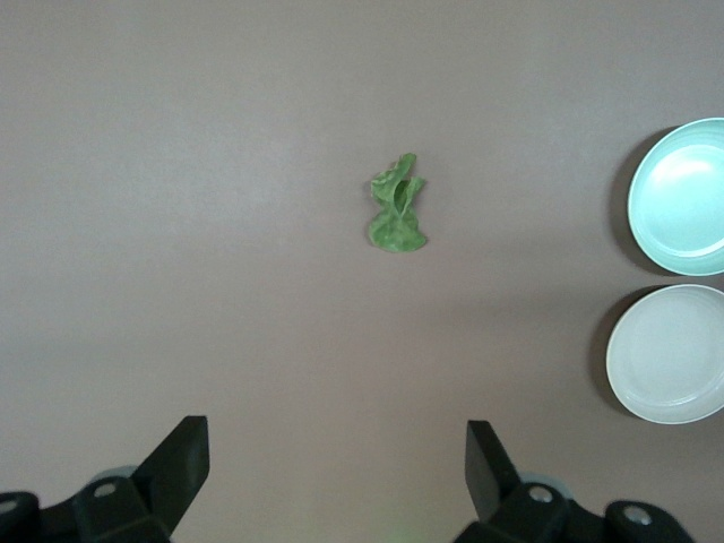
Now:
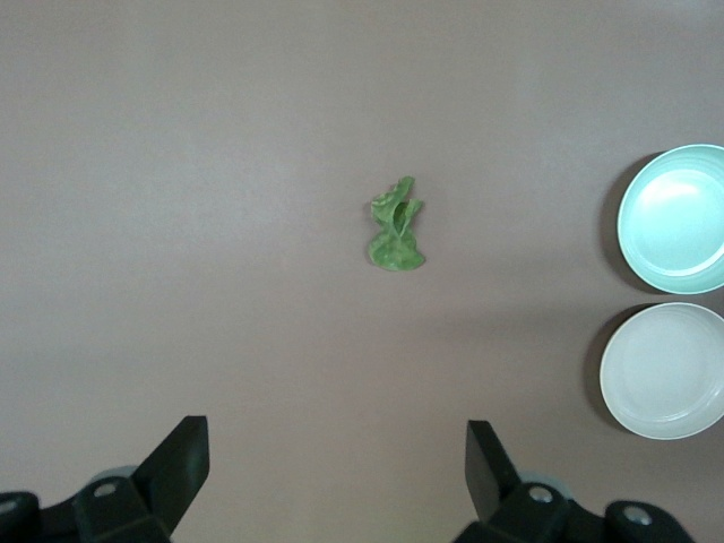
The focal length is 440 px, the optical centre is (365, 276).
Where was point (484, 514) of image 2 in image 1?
on the gripper
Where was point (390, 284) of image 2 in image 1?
[391, 266]
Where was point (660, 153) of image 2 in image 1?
[674, 127]
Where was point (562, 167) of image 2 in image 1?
[571, 144]
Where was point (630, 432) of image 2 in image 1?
[636, 417]
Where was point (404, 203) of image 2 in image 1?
[405, 181]
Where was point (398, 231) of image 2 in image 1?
[399, 210]
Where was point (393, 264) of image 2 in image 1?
[393, 245]
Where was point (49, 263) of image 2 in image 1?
[37, 245]
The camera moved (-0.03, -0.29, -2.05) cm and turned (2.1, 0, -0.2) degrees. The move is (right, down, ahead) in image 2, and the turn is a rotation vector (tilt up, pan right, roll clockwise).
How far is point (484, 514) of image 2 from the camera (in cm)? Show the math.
In image 1: it moves with the camera, so can't triangulate
Depth by eye ≈ 12.2 cm
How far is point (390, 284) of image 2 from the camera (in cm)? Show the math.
In image 1: (391, 266)
Lens distortion: small
Corrected for the turn = (391, 266) rotated by (-2.1, 0, 0.2) degrees = (391, 282)
Parallax in y = 282 - 284 = -2 px, too small to triangulate
Depth by eye ≈ 61.8 cm
